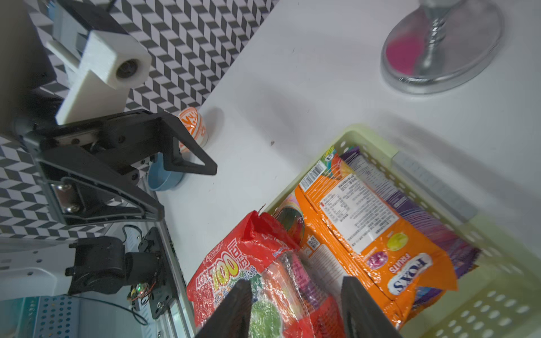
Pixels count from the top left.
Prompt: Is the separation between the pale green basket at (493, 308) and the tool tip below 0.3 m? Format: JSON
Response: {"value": true}

